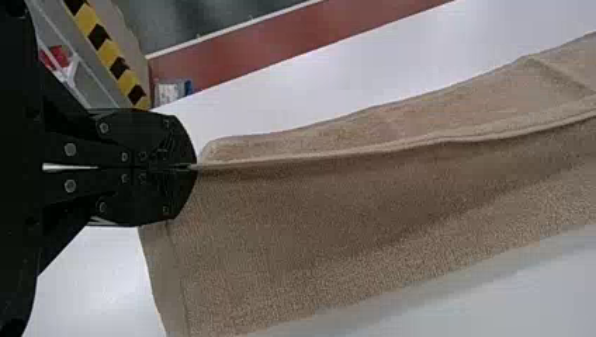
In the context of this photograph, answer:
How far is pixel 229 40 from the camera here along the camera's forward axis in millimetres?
2573

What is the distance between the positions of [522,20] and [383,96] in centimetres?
24.8

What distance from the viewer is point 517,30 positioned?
40.0 cm

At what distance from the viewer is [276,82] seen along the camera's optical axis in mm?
414

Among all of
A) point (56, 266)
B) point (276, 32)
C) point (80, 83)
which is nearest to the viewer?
point (56, 266)

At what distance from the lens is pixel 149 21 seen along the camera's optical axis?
3292 mm

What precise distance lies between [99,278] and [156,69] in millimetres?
2542

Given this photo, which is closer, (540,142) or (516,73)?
(540,142)

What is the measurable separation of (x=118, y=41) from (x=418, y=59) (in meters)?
2.069

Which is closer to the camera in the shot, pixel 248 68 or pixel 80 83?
pixel 80 83

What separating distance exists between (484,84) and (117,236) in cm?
40.4

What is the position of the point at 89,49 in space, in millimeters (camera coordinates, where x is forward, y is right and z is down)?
(1678, -1163, -655)

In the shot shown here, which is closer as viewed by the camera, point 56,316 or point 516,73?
point 56,316

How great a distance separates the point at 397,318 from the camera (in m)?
0.197

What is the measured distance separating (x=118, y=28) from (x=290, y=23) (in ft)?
4.281

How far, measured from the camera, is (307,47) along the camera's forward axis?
2224 mm

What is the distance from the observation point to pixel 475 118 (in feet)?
0.969

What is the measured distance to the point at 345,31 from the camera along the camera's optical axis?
90.39 inches

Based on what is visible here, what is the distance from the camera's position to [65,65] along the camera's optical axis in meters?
1.503

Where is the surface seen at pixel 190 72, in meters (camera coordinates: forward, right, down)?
(2.296, -0.815, -0.720)

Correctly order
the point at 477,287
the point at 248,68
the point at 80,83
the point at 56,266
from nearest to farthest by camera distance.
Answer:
the point at 477,287, the point at 56,266, the point at 80,83, the point at 248,68

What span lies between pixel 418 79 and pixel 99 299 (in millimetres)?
391

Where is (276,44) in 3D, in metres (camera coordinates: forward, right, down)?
(2.353, -0.170, -0.954)
